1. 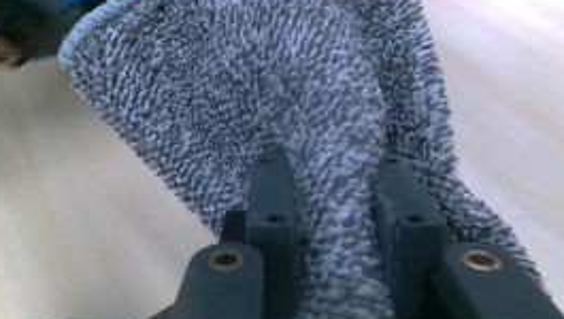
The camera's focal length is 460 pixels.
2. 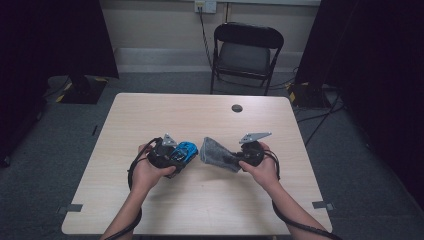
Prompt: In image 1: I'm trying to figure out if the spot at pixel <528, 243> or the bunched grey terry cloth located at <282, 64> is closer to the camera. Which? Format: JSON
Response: {"value": "bunched grey terry cloth located at <282, 64>"}

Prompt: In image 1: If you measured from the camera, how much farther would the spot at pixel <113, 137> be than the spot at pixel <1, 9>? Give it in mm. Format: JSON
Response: {"value_mm": 55}

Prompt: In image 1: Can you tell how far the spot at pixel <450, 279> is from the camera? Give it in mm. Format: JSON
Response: {"value_mm": 65}

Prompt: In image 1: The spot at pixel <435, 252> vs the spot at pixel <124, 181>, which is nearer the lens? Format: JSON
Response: {"value": "spot at pixel <435, 252>"}

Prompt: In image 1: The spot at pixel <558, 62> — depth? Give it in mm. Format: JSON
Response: {"value_mm": 192}

